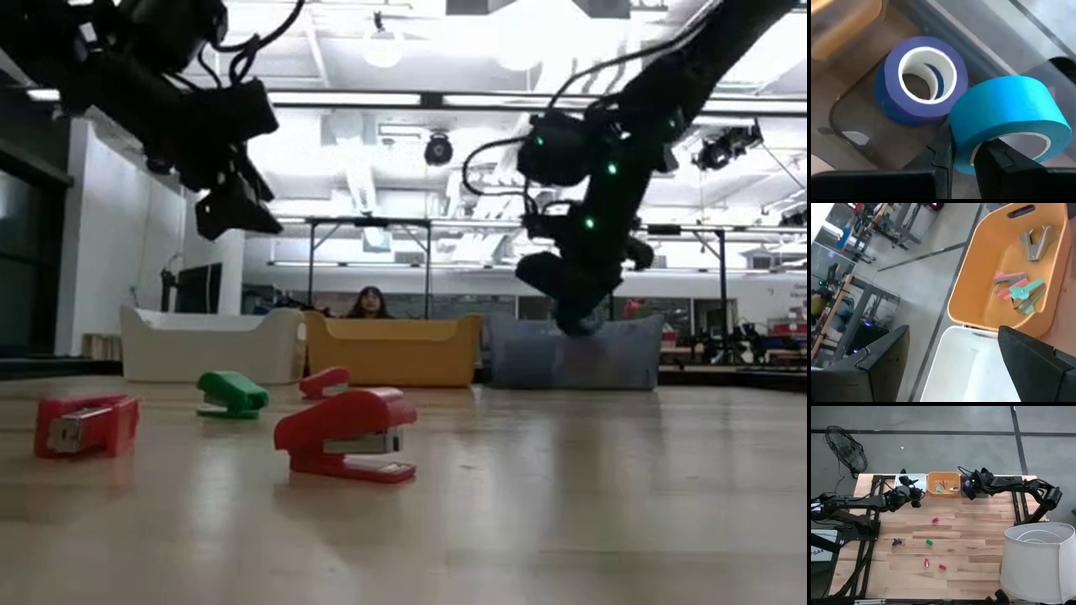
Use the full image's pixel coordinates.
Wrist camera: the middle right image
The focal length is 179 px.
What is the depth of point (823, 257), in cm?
377.3
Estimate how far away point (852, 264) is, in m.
4.17
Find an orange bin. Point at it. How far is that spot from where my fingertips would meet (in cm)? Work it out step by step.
Where the fingertips would meet: pixel (959, 335), depth ≈ 11.0 cm
Orange bin: pixel (986, 286), depth ≈ 33.7 cm
Forward = object depth - fingertip depth = 33.7 - 11.0 = 22.7 cm
Right of the fingertips ≈ 7.2 cm
Down from the fingertips ≈ -5.3 cm
Straight-line distance = sqrt(forward^2 + right^2 + down^2) = sqrt(22.7^2 + 7.2^2 + (-5.3)^2) = 24.4 cm
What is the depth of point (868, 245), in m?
4.46
